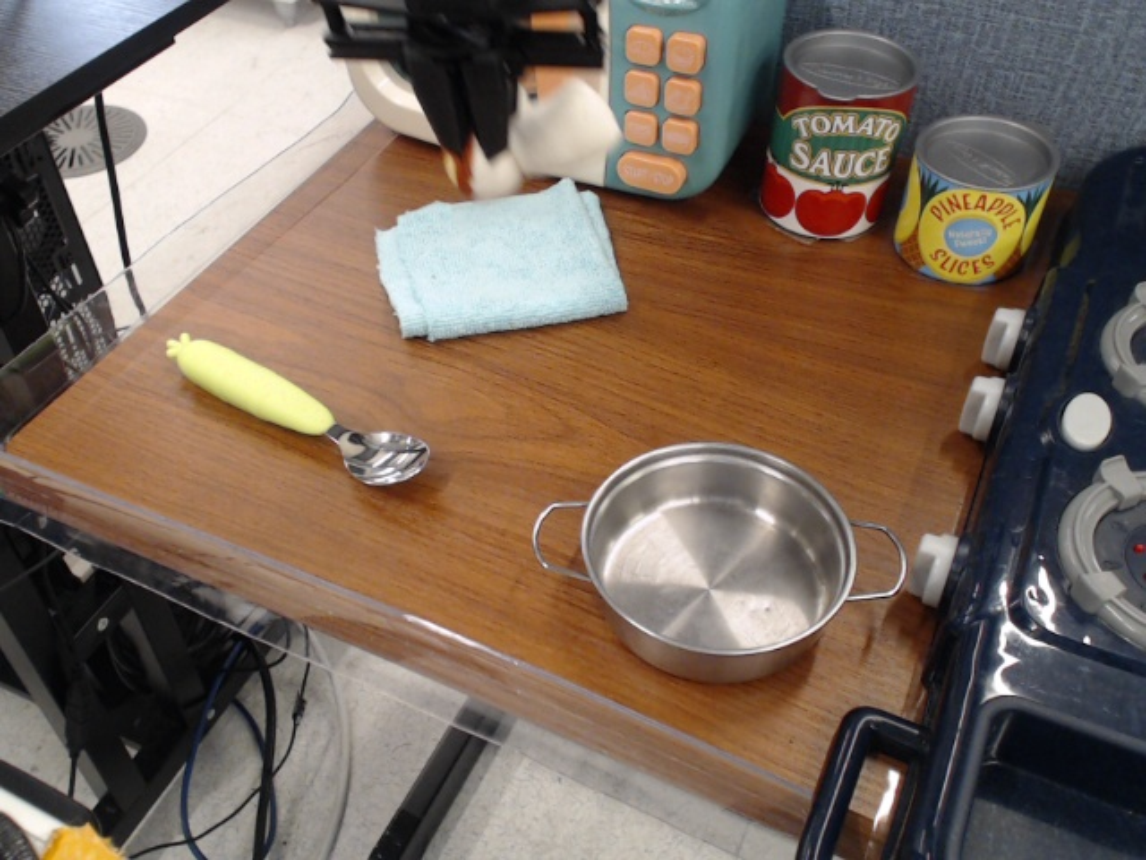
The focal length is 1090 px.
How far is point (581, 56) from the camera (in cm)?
37.4
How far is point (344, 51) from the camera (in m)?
0.390
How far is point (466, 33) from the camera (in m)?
0.380
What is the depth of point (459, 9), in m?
0.358
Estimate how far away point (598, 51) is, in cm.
37.0
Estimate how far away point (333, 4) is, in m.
0.370
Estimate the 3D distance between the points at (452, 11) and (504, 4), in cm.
1.7
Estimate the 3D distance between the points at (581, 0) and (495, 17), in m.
0.029
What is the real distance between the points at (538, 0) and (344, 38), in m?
0.075
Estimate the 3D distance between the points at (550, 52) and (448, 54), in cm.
3.7
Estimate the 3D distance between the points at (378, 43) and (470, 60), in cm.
3.3
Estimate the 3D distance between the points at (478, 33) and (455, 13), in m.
0.022
